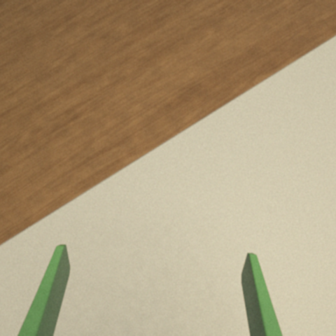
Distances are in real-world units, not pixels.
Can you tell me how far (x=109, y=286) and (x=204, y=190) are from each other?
0.135 m

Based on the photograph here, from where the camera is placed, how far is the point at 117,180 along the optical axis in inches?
15.49

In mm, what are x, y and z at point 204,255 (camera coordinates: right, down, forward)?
(35, 85, 354)

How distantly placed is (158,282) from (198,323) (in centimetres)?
5.2

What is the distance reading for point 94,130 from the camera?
4.229 feet

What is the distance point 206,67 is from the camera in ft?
4.362

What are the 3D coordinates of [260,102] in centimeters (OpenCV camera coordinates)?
(10.3, -7.3, 40.8)

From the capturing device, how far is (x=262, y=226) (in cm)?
35.7

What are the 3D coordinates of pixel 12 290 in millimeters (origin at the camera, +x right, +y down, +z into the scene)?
(-155, 123, 363)

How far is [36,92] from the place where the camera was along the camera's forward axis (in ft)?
4.529

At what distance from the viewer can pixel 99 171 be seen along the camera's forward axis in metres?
1.227

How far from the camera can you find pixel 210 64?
1333 millimetres

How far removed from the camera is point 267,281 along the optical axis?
0.338 metres

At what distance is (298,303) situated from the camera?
0.328 m

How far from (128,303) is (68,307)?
0.059 metres

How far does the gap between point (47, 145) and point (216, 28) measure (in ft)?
2.523
